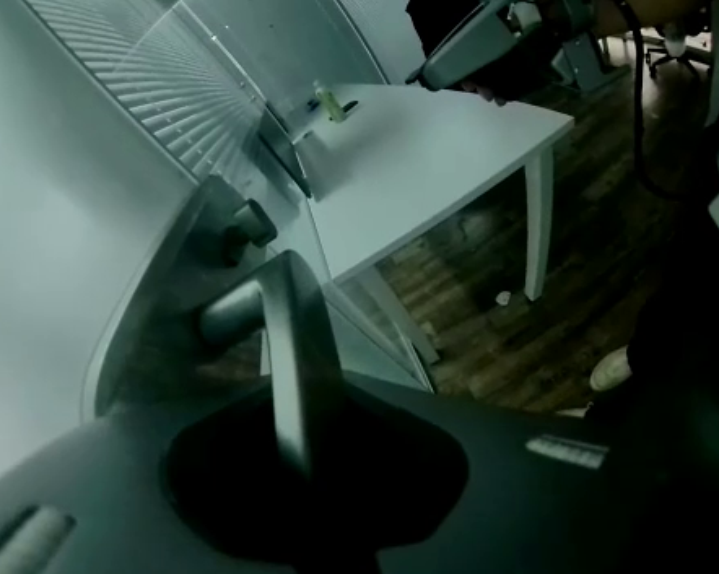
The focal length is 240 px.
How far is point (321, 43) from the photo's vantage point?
1573 mm

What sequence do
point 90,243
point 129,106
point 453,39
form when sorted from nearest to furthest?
point 90,243
point 453,39
point 129,106

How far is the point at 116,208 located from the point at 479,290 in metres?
1.178

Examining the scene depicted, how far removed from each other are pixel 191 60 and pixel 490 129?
87.1 cm

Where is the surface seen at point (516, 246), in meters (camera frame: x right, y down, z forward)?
(0.727, -0.166, 1.067)

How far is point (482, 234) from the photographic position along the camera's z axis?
1.184 m

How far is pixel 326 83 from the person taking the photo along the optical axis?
1861 millimetres

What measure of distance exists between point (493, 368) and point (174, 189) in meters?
1.057

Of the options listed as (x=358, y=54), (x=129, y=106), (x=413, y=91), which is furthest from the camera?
(x=358, y=54)

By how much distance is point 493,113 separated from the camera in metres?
0.482

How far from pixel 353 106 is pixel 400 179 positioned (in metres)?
0.792

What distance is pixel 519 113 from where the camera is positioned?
43.9 centimetres

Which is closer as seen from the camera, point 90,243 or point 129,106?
point 90,243

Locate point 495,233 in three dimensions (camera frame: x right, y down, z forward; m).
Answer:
(0.672, -0.244, 1.150)

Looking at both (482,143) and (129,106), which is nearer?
(129,106)

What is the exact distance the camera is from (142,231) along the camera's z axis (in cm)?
14.2

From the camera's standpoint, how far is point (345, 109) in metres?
0.991

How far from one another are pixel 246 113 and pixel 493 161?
0.879 m

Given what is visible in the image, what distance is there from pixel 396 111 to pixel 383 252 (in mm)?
613

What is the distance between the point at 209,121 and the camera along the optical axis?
36.3 cm

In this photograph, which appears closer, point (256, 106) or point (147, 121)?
point (147, 121)

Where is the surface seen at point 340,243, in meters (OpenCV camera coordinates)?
(-0.038, -0.091, 0.505)

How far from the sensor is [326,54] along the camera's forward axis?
1.663 metres
